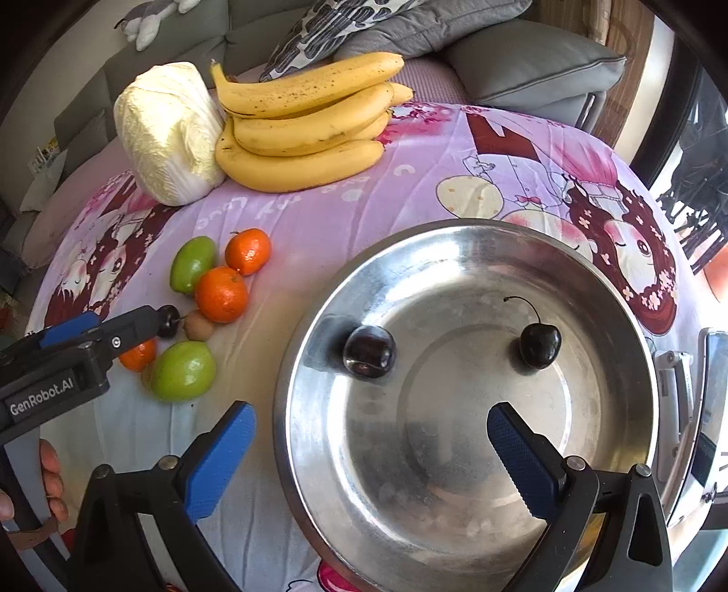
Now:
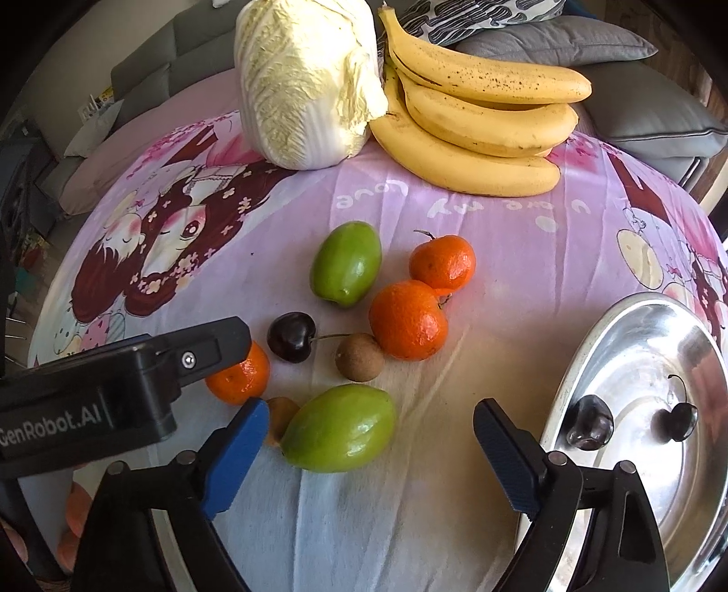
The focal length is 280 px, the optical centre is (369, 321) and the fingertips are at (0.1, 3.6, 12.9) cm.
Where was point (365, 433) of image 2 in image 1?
[195, 370]
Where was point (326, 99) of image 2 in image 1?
[176, 154]
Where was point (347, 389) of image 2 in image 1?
[181, 344]
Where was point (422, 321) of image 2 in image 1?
[218, 292]
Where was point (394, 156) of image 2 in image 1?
[235, 179]
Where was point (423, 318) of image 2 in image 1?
[219, 289]
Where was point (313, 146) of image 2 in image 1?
[181, 188]
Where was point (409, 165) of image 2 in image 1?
[245, 183]
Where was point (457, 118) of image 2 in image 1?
[265, 136]
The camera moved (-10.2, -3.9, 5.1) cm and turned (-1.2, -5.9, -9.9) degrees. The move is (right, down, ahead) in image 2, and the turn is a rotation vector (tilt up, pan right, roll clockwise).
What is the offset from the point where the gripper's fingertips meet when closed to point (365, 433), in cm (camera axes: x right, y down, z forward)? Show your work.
Same point in image 1: (195, 370)
Lens distortion: too large to triangulate
Depth ≈ 10.7 cm
Right of the camera ≈ -0.2 cm
Down from the camera ≈ 4.5 cm
Offset = (right, down, depth) - fingertips = (-0.2, 4.5, 10.7) - (0.1, 3.6, 12.9) = (-0.3, 0.9, -2.2) cm
If I closed now, would that point be between the fingertips? yes
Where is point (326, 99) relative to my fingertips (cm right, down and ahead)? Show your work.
Same point in image 1: (176, 154)
Lens distortion: too large to triangulate
Depth ≈ 13.7 cm
Right of the camera ≈ -2.8 cm
Down from the camera ≈ -14.3 cm
Offset = (right, down, depth) - fingertips = (-2.8, -14.3, 13.7) - (0.1, 3.6, 12.9) = (-2.9, -17.9, 0.8) cm
If I closed now, would that point be between the fingertips? no
